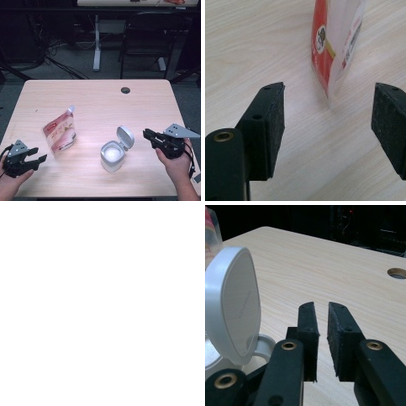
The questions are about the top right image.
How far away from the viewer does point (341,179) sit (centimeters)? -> Depth: 15.3 centimeters.
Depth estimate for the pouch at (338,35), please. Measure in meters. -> About 0.121 meters from the camera.
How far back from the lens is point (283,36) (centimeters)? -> Estimated at 22.2 centimeters.
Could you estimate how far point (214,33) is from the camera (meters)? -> I'd estimate 0.223 meters.
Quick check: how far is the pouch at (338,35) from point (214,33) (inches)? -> Roughly 6.0 inches.
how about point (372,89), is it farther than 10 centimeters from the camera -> yep
